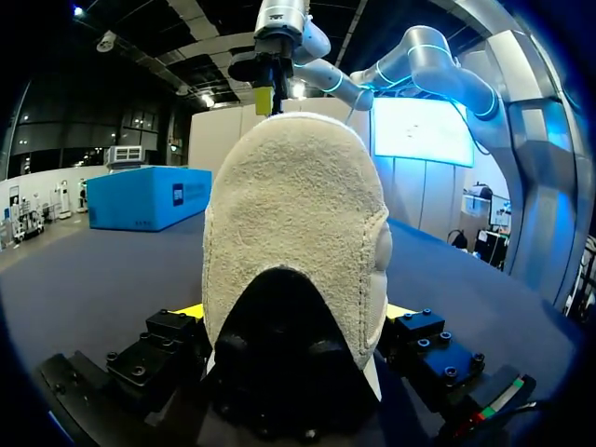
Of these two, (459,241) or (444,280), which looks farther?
(459,241)

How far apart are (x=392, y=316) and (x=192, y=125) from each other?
305.1 centimetres

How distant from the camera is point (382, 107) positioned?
1.613 meters

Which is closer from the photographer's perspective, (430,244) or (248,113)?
(430,244)

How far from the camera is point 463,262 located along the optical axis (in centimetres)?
24.3

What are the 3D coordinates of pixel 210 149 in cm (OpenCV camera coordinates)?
(-114.4, -105.2, 231.5)

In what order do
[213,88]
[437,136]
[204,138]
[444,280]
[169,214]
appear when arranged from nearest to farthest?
[444,280] < [169,214] < [437,136] < [204,138] < [213,88]

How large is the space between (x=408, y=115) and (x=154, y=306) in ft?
7.112

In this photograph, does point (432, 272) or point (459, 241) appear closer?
point (432, 272)

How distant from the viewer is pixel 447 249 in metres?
0.309

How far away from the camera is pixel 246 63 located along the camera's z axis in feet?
0.742

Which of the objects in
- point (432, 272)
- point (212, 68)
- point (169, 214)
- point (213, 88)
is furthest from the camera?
point (213, 88)

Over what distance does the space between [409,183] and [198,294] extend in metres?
2.485

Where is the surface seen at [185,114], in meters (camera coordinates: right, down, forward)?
(-3.588, -3.700, 4.866)

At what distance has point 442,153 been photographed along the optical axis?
4.482ft

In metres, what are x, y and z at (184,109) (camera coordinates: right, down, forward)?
(-3.620, -3.852, 4.783)

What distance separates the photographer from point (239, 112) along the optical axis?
7.114ft

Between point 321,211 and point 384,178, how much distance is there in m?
2.201

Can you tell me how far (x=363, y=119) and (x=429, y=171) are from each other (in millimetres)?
1063

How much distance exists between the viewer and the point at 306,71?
0.410 meters

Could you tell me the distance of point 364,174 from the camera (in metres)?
0.050

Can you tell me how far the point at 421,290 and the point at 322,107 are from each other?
229.2cm

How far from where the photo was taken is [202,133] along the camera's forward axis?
7.442ft
